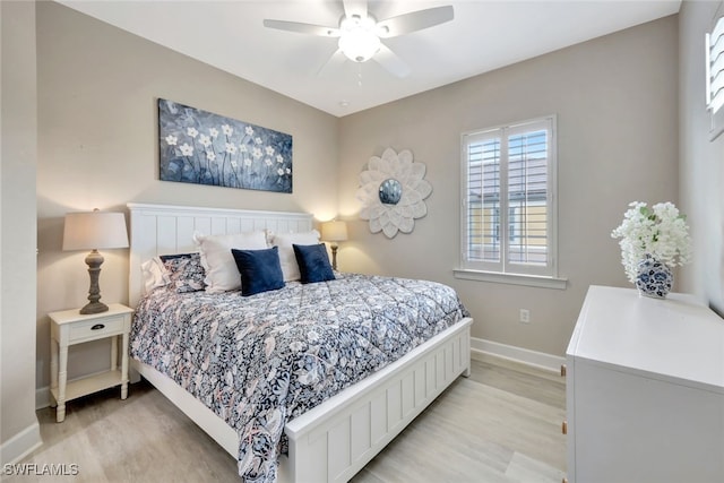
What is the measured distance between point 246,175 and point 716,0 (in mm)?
3435

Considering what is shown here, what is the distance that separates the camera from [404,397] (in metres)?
1.89

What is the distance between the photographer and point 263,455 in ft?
3.88

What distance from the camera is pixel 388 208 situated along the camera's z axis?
12.7 ft

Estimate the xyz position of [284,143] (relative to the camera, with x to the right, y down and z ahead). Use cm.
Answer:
(-91, -116, 368)

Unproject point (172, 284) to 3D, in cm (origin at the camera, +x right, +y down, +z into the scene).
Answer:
(-145, 33, 239)

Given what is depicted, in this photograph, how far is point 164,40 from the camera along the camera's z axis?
104 inches

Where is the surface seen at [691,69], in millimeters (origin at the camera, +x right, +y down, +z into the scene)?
(1968, -1026, 1863)

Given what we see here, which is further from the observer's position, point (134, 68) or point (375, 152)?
point (375, 152)

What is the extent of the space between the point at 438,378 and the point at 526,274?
1.37 meters

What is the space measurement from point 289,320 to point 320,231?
2605 millimetres

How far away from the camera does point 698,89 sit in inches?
67.5

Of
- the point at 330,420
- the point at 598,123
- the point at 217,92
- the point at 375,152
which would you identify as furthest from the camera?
the point at 375,152

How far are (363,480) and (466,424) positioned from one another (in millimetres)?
811

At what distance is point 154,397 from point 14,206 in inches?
60.8

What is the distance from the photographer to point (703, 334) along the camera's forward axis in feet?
3.24

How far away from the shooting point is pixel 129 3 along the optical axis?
2199 mm

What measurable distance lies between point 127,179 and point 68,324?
1176 millimetres

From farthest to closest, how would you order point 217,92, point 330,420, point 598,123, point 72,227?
point 217,92, point 598,123, point 72,227, point 330,420

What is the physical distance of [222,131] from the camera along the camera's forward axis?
3.09 m

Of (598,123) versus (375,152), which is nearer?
(598,123)

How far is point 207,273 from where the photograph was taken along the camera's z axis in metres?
2.40

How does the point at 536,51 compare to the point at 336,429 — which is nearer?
the point at 336,429
